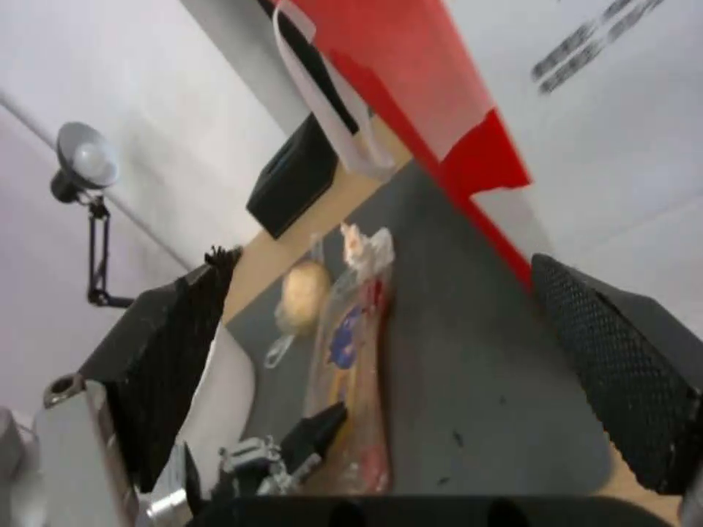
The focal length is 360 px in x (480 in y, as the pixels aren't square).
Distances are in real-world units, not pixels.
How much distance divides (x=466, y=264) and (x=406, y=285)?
0.255 feet

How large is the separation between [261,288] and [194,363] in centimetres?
69.8

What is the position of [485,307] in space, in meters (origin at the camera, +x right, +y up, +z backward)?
(0.120, -0.031, -0.322)

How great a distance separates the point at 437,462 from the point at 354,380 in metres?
0.108

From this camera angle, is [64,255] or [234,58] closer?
[234,58]

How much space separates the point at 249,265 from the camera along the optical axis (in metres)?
0.932

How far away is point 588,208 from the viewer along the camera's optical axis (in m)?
0.166

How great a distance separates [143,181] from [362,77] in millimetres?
1000

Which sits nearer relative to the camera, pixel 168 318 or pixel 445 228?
pixel 168 318

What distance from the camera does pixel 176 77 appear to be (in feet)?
2.720

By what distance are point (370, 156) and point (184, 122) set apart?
787 millimetres

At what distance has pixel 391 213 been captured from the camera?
0.522 metres

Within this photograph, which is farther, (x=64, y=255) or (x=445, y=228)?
(x=64, y=255)

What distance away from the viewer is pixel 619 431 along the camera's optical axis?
8.4 cm

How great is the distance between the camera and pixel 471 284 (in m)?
0.348

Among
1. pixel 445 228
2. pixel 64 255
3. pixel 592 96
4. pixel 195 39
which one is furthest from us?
pixel 64 255

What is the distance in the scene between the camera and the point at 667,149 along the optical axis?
0.478 feet

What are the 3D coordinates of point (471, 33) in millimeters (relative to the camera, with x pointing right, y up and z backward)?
(48, 69, -142)

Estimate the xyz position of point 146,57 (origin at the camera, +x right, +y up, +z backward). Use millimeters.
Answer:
(-471, 352, -812)

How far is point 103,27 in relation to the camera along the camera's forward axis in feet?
2.578

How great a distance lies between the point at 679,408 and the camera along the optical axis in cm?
6.8

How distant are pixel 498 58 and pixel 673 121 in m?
0.071

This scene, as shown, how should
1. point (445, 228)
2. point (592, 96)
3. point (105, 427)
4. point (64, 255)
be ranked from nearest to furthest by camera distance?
point (105, 427), point (592, 96), point (445, 228), point (64, 255)
